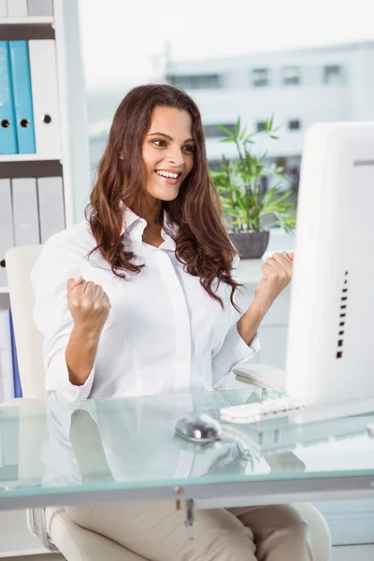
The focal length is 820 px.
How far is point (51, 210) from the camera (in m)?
2.545
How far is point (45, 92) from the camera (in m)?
2.500
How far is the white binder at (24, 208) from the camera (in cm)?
253.9
